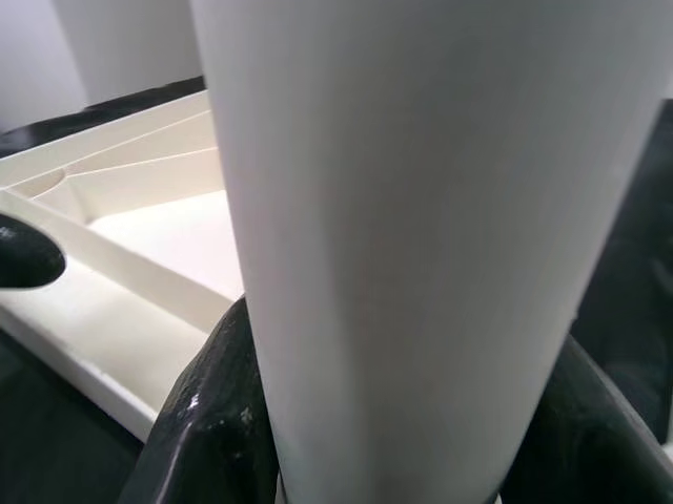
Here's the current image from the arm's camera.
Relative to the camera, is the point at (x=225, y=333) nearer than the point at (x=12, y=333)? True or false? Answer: true
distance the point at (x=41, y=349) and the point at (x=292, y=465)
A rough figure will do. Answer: 17cm
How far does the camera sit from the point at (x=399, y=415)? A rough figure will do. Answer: 5cm
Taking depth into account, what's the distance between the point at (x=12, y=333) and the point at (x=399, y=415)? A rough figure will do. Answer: 22cm
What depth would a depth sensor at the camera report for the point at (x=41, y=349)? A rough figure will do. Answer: 18cm
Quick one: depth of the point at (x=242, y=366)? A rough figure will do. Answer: 6cm
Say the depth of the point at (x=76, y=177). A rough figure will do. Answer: 29cm
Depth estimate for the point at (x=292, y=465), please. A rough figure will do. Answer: 6cm
